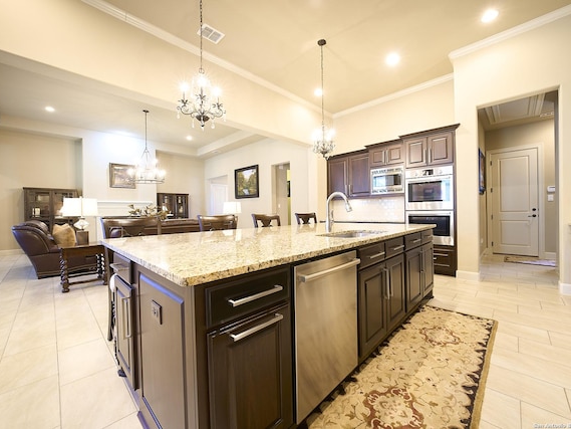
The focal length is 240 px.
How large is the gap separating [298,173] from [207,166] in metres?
4.88

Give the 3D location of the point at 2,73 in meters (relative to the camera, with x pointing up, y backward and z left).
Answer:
(2.23, -4.08, 4.46)

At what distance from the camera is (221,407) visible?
84cm

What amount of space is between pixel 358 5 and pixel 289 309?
3.24 meters

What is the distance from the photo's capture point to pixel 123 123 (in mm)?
6324

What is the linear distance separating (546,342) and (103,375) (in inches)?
130

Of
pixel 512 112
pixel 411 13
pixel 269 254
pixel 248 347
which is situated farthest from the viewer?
pixel 512 112

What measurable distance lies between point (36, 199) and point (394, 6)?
340 inches

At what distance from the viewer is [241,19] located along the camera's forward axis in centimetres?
287

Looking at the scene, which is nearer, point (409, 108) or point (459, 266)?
point (459, 266)

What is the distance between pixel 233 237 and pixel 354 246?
938mm

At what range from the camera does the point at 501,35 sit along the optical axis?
9.98ft

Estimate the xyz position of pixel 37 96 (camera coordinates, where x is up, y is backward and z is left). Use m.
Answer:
(2.25, -4.90, 4.72)

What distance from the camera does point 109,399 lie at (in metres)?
1.49

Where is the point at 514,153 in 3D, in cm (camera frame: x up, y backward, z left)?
(131, -489, -490)

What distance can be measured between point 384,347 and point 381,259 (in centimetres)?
73

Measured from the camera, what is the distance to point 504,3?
255 cm

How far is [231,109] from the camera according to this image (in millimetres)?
3787

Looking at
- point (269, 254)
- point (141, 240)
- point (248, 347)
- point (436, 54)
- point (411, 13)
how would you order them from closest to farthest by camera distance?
1. point (248, 347)
2. point (269, 254)
3. point (141, 240)
4. point (411, 13)
5. point (436, 54)

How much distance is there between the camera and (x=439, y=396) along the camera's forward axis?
134 centimetres

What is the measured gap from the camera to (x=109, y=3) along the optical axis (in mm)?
2633

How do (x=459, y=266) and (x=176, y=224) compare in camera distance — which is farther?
(x=176, y=224)

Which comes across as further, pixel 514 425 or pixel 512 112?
pixel 512 112
